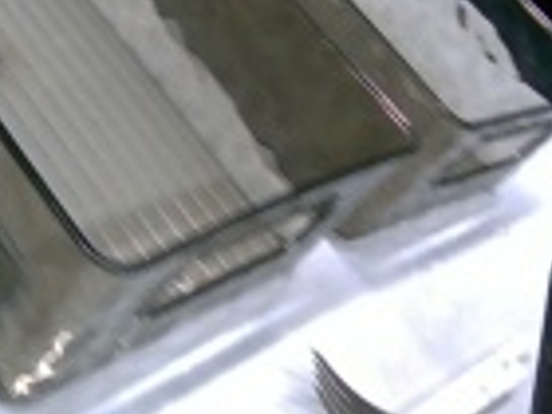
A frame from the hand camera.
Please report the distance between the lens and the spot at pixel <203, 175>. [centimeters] 35.5
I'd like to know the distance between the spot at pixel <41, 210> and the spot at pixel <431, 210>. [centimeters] 26.8
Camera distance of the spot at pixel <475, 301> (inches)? 16.0
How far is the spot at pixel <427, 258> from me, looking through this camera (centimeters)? 40.8
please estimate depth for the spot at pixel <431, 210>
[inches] 17.0
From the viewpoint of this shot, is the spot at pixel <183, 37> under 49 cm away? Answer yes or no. yes
